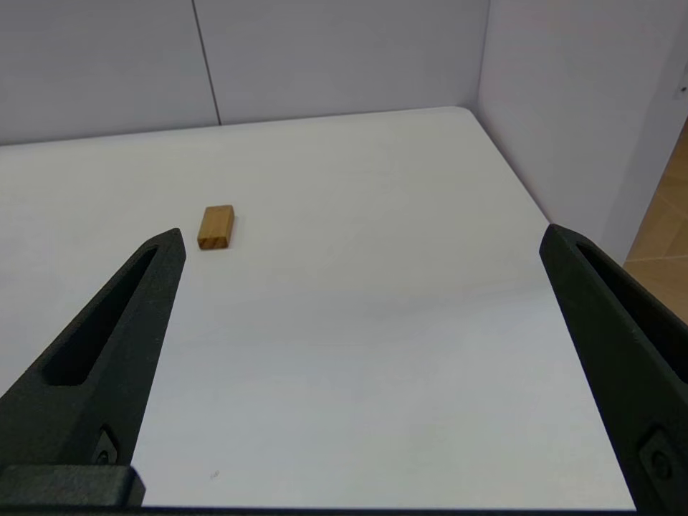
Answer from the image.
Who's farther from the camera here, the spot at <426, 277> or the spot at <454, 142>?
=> spot at <454, 142>
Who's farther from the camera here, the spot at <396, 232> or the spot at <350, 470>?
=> spot at <396, 232>
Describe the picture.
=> A small brown wooden block lies on a white tabletop with pale panels behind and to the right, seen between two black gripper fingers.
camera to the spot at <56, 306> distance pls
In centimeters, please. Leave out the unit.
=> 39.4
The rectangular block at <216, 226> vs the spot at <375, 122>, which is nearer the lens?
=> rectangular block at <216, 226>
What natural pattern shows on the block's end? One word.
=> Grain
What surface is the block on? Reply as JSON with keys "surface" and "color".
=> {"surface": "tabletop", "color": "white"}
